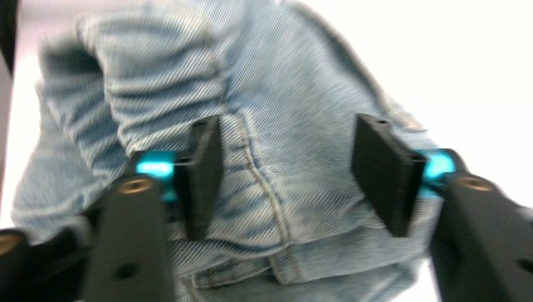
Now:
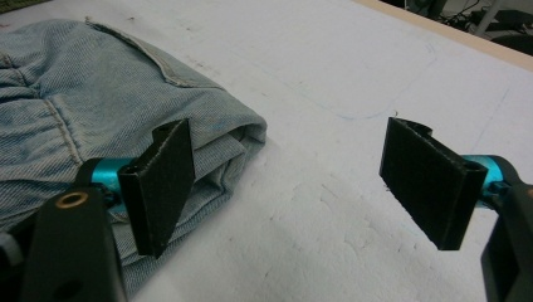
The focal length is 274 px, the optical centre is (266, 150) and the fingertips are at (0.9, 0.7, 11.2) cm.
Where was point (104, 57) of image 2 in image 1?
[303, 58]
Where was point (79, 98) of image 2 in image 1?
[267, 115]
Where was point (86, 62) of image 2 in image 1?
[279, 60]
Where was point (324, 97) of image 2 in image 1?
out of view
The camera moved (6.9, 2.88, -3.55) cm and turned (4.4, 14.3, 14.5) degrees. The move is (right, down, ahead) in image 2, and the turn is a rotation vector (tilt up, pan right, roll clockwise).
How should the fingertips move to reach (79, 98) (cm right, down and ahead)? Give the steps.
Same point in image 1: (267, 115)
Lens distortion: small
With the camera's turn undone = (267, 115) rotated by (-4.4, -14.3, -14.5) degrees = (192, 145)
Shift in x = 192 - 79 = 113 px
Pixels from centre = 192 - 266 = -74 px
Depth = (focal length * move right - pixels from centre * move ahead) / shift = (274 * 6.9 - (-74) * (-3.55)) / 113 = (1890.6 - 262.7) / 113 = 1627.9 / 113 = 14.4 cm
Right of the camera = (x - centre x) * depth / focal length = (79 - 266) * 14.4 / 274 = -9.8 cm
Down from the camera = (y - centre y) * depth / focal length = (98 - 150) * 14.4 / 274 = -2.7 cm
From the fingertips = (right, down, depth) - fingertips = (-9.8, -2.7, 14.4) - (0.9, 0.7, 11.2) = (-10.7, -3.4, 3.2) cm
Between the fingers? no
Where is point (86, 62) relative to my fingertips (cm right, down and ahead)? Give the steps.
Same point in image 1: (279, 60)
Lens distortion: small
With the camera's turn undone = (279, 60) rotated by (-4.4, -14.3, -14.5) degrees = (190, 89)
Shift in x = 190 - 86 = 104 px
Pixels from centre = 190 - 266 = -76 px
Depth = (focal length * move right - pixels from centre * move ahead) / shift = (274 * 6.9 - (-76) * (-3.55)) / 104 = (1890.6 - 269.8) / 104 = 1620.8 / 104 = 15.6 cm
Right of the camera ~ -10.4 cm
Down from the camera ~ -5.1 cm
From the fingertips = (right, down, depth) - fingertips = (-10.4, -5.1, 15.6) - (0.9, 0.7, 11.2) = (-11.3, -5.8, 4.4) cm
Between the fingers? no
